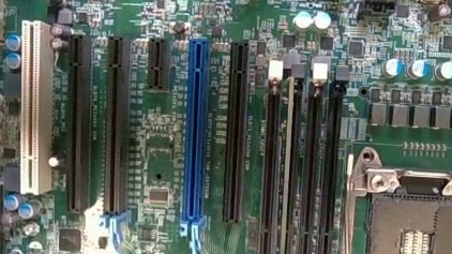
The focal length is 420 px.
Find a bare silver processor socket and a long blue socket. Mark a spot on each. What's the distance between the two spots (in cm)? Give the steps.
Bare silver processor socket: pixel (420, 242), depth ≈ 21.4 cm
Long blue socket: pixel (197, 135), depth ≈ 20.7 cm
Difference in the image plane ≈ 12.5 cm
Depth difference = 21.4 - 20.7 = 0.7 cm
Straight-line distance = √(difference in the image plane² + depth difference²) = √(12.5² + 0.7²) = 12.5 cm
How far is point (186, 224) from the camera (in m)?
0.203
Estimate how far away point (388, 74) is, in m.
0.203
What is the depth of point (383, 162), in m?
0.212
